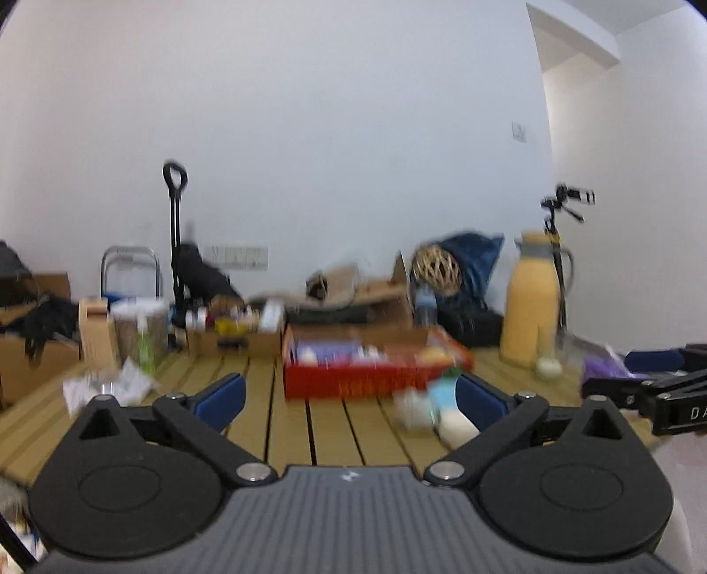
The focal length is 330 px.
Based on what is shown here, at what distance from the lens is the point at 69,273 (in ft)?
3.582

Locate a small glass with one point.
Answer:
(548, 364)

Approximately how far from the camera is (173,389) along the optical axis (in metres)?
0.512

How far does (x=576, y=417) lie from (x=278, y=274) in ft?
4.136

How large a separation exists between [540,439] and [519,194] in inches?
63.47

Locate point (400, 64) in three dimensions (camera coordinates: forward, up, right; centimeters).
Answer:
(122.1, 104.6, 22.2)

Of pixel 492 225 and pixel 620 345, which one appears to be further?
pixel 620 345

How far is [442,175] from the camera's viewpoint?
4.357ft

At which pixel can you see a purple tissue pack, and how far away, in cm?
(601, 368), 46.1 cm

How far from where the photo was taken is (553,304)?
0.665 m

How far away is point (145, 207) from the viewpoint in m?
1.137

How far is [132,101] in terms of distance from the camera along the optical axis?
3.393ft

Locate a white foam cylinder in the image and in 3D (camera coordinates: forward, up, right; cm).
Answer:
[456, 426], at (39.6, -17.3, 13.8)

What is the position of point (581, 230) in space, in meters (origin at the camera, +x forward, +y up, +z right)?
(2.062, 0.494, 1.772)

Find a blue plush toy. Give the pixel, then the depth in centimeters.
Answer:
(444,392), 49.2 centimeters

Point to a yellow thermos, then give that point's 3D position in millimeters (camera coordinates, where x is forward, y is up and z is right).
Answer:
(530, 318), at (677, -54, 409)

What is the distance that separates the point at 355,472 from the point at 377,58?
1.585 meters

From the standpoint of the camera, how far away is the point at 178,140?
1119 millimetres

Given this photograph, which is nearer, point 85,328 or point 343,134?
point 85,328

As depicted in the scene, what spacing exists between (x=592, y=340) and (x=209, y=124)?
2.733 m

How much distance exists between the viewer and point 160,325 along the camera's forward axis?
24.78 inches

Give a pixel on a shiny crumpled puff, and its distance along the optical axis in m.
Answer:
(408, 409), 0.429 m

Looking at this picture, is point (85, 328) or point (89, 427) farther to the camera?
point (85, 328)
